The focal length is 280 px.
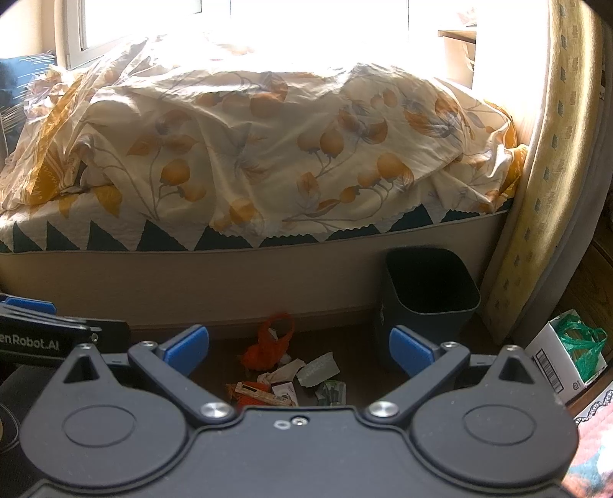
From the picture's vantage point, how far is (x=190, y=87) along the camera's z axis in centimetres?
44.4

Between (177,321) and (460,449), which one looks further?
(177,321)

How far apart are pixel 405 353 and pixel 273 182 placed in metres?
0.459

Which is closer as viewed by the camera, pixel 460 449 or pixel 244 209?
pixel 460 449

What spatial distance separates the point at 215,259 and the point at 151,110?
371 mm

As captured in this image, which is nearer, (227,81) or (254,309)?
(227,81)

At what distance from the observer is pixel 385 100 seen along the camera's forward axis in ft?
1.687

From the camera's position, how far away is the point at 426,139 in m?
0.530

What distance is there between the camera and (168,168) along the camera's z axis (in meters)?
0.487

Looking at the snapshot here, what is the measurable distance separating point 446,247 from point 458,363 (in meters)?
0.759

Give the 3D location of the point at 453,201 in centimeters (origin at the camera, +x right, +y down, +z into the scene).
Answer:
(31.6, -12.5, 56.1)

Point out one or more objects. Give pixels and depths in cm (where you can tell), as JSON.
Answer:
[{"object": "orange net bag", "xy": [270, 345]}, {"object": "green bag", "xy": [586, 362]}, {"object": "dark green bin", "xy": [429, 294], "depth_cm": 79.6}]

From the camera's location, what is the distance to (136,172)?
1.543 feet

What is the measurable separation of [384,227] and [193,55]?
602 mm

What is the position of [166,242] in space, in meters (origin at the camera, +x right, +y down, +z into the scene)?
(-0.312, -0.037, 0.580)

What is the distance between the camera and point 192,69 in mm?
449

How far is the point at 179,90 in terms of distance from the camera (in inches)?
17.34

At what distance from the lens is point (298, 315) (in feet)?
2.665
